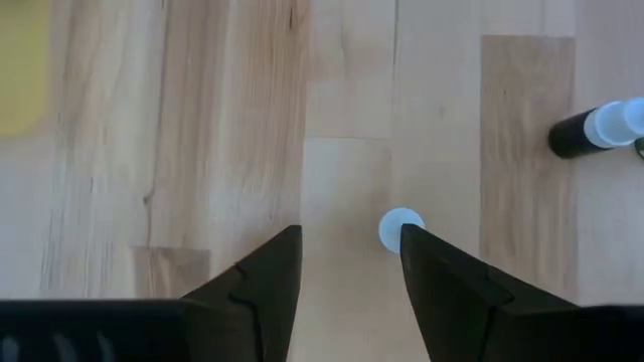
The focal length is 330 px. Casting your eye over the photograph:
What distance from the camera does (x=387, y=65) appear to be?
0.165 metres

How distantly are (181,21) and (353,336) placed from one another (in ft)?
0.602

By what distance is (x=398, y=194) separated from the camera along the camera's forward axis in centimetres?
15.9

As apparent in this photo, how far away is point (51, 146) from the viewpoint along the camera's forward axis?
17.0 centimetres

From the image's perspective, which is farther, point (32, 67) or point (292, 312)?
point (32, 67)

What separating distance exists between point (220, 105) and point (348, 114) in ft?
0.215

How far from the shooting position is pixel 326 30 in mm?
168

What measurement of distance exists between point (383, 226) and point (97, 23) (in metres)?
0.186

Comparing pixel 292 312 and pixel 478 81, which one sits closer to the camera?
pixel 292 312

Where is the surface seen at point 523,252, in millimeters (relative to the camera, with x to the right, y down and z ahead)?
(95, 33, 154)

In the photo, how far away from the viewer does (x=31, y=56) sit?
0.571 feet

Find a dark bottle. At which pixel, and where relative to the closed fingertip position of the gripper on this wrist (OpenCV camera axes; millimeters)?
[594, 129], offset (100, -41, 22)

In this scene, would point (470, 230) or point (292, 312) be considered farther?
point (470, 230)

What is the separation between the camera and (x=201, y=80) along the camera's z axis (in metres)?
0.169

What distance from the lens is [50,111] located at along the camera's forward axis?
171mm

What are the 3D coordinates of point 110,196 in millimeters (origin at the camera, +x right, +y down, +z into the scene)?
(-110, 6, 166)

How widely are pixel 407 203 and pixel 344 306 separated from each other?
0.058m

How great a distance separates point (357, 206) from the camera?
160 millimetres
